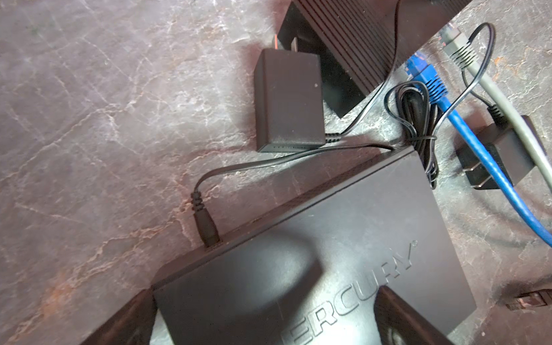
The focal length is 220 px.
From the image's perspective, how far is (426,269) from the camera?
13.0 centimetres

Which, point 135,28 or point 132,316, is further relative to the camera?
point 135,28

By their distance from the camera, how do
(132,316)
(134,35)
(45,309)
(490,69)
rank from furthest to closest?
(490,69), (134,35), (45,309), (132,316)

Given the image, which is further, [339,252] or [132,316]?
[339,252]

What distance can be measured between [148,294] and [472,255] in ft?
0.745

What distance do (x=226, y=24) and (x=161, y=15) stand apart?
0.125 feet

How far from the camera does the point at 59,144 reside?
107 millimetres

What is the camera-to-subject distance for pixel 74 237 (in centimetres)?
10.5

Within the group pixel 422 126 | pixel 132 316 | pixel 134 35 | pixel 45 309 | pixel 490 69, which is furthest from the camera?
pixel 490 69

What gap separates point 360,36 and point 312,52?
0.028 metres

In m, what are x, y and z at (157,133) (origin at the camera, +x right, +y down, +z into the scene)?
(-0.066, -0.020, 0.121)

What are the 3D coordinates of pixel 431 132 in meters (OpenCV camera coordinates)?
(0.105, -0.025, 0.158)

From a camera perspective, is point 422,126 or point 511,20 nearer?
point 422,126

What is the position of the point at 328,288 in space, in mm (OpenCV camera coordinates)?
(25, 54, 113)

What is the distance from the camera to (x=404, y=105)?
168mm

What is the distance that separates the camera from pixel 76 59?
113 mm

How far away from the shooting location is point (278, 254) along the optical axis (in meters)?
0.107

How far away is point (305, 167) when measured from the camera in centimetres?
14.7

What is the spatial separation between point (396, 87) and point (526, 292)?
0.638 feet

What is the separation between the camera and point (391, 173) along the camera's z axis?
130 millimetres

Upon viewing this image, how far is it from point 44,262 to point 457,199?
0.876ft

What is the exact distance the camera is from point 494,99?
17.3 centimetres

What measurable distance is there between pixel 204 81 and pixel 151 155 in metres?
0.051
